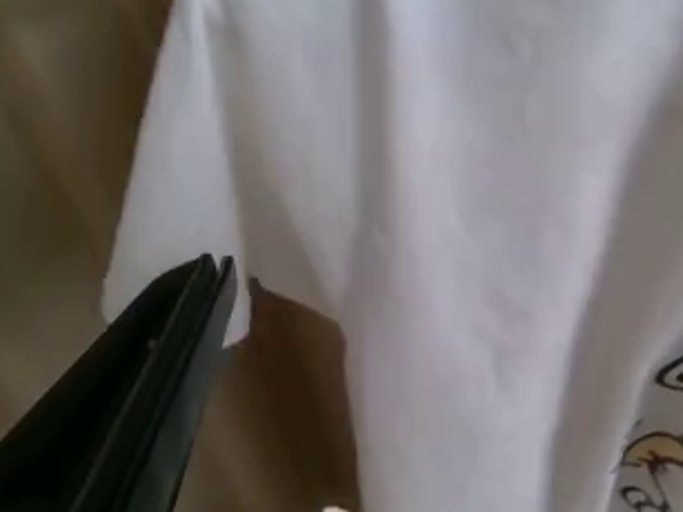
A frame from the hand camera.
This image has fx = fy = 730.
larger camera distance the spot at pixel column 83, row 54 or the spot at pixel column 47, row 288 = The spot at pixel column 47, row 288.
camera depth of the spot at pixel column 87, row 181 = 73.5cm.
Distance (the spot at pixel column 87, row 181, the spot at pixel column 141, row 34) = 15.9cm.
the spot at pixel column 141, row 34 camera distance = 65.4cm.
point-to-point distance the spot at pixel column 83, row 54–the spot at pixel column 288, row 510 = 85.7cm.
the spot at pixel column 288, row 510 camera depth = 124.8cm.
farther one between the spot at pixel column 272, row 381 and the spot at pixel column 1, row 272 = The spot at pixel column 272, row 381.
